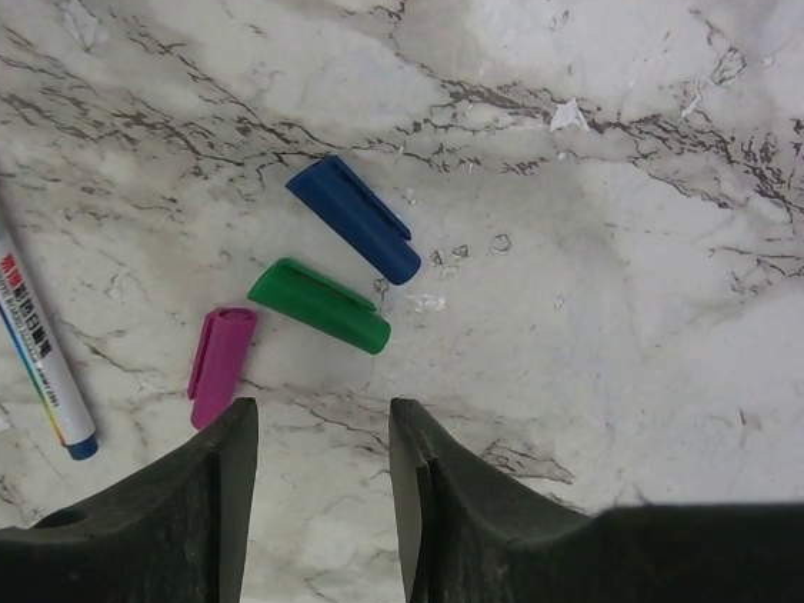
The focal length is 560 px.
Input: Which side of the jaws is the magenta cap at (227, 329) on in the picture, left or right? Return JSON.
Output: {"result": "left"}
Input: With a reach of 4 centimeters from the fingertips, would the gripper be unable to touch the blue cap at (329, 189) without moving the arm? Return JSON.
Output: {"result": true}
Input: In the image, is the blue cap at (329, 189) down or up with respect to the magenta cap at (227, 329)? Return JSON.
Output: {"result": "up"}
